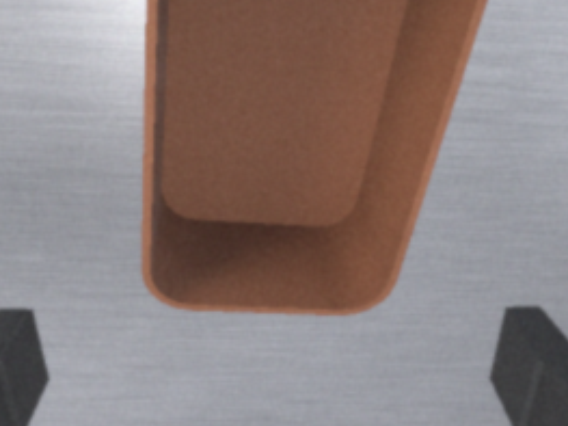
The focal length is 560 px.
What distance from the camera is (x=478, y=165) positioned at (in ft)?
1.107

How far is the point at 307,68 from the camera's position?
0.286 meters

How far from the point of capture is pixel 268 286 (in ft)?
0.968

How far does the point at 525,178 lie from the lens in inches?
13.65

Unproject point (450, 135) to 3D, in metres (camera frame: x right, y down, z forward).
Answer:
(0.095, -0.046, 0.323)

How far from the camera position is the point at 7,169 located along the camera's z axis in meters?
0.304

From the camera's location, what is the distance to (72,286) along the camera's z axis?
14.05 inches

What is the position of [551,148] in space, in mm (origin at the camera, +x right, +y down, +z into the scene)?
(159, -40, 336)

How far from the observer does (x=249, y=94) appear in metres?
0.291

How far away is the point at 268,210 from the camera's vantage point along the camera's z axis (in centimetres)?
33.6
